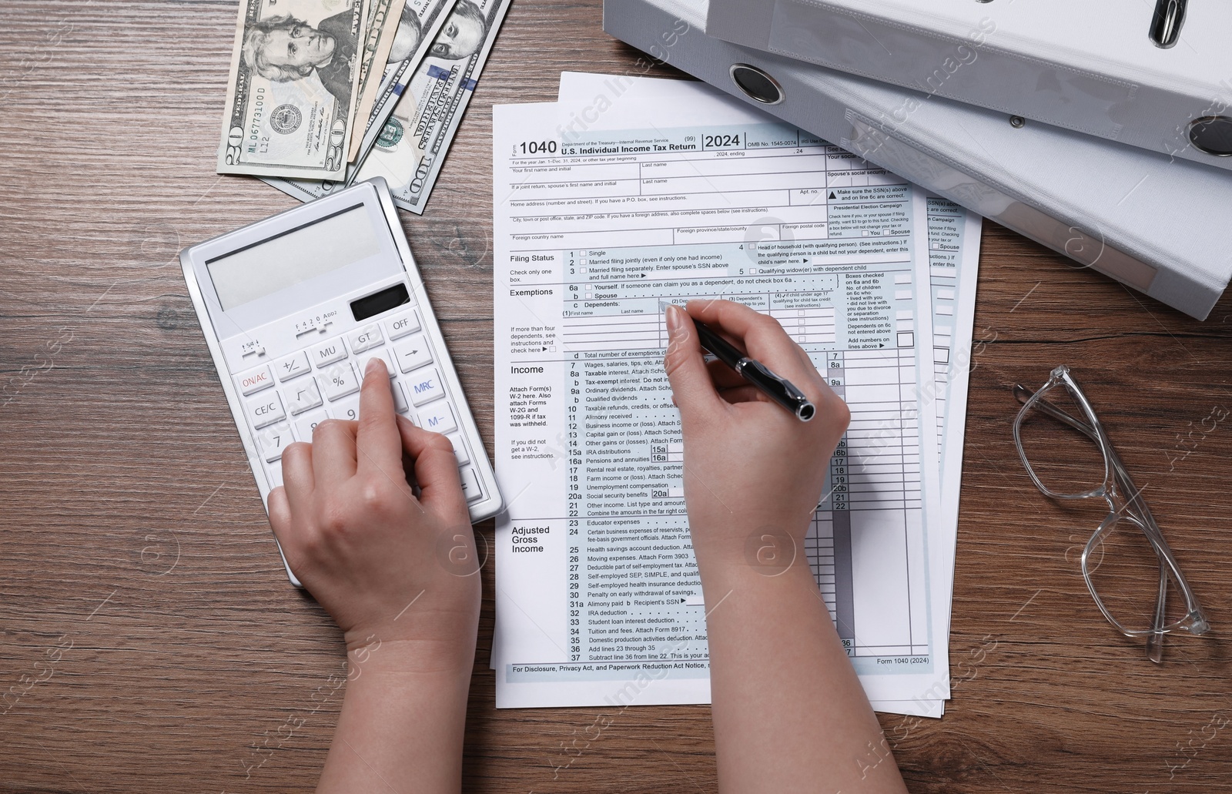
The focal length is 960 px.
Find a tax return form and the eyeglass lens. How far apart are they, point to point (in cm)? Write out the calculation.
Tax return form: at (944, 309), depth ~ 45.3 cm
Eyeglass lens: at (1061, 447), depth ~ 44.8 cm
Gap across the image ~ 8.4 cm
Depth gap = 45.3 - 44.8 = 0.5 cm
Straight-line distance = sqrt(gap across the image**2 + depth gap**2) = sqrt(8.4**2 + 0.5**2) = 8.4 cm
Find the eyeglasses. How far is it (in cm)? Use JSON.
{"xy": [1127, 520], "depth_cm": 43.9}
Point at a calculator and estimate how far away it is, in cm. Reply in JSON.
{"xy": [328, 333], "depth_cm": 45.2}
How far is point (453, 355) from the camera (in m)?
0.462
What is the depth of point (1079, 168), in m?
0.413
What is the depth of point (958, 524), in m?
0.446
